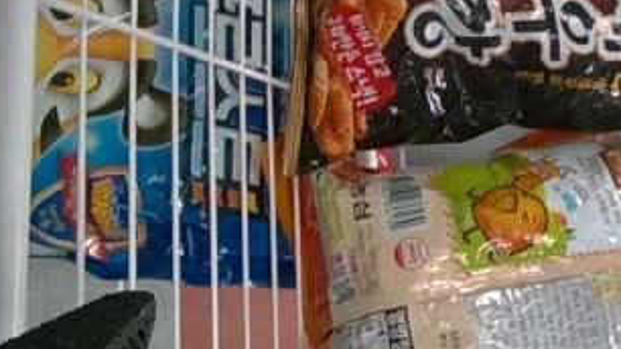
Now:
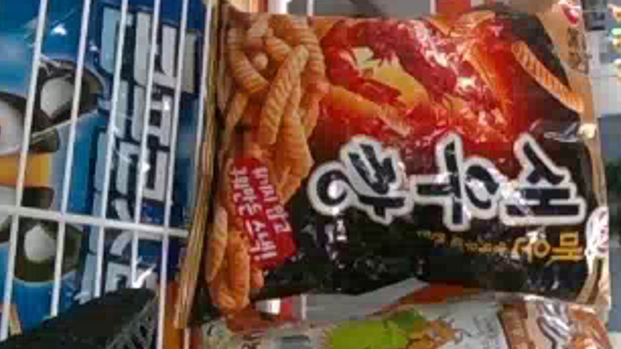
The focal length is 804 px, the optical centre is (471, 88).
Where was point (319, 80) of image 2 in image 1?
out of view
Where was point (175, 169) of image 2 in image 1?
[272, 38]
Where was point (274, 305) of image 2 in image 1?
[374, 159]
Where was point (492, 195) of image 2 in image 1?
[588, 30]
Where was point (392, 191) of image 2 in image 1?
[488, 30]
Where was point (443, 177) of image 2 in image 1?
[538, 13]
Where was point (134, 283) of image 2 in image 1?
[241, 145]
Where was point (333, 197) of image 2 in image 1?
[430, 39]
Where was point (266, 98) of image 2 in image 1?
out of view
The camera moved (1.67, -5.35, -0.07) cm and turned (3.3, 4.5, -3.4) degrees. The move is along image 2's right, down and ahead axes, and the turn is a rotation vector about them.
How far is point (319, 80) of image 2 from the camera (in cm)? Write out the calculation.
Same point in image 1: out of view, so can't triangulate
Estimated depth ≈ 38.3 cm
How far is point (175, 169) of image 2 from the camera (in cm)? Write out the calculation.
Same point in image 1: (272, 38)
Lens distortion: small
Corrected for the turn = (272, 38) rotated by (-3.3, -4.5, 3.4) degrees = (206, 70)
Parallax in y = 70 - 169 = -99 px
Pixels from centre = 70 - 88 = -18 px
Depth = (focal length · move down - pixels from centre · move ahead) / parallax = (804 · (-5.35) - (-18) · (-0.07)) / (-99) = (-4301.4 - 1.26) / (-99) = -4302.66 / (-99) = 43.5 cm
